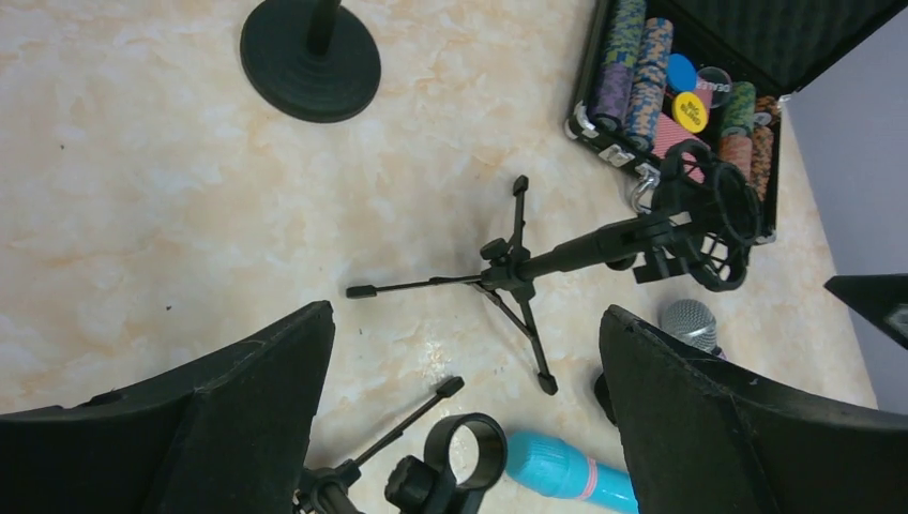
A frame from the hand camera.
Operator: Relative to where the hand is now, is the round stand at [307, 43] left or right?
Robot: left
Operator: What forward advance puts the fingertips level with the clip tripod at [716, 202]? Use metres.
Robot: ~0.114 metres
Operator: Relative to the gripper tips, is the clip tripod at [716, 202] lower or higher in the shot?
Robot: higher
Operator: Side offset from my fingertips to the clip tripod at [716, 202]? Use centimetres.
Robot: 14.7 centimetres to the right
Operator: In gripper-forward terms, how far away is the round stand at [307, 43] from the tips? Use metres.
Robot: ~0.272 metres
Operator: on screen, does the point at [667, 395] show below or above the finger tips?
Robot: below
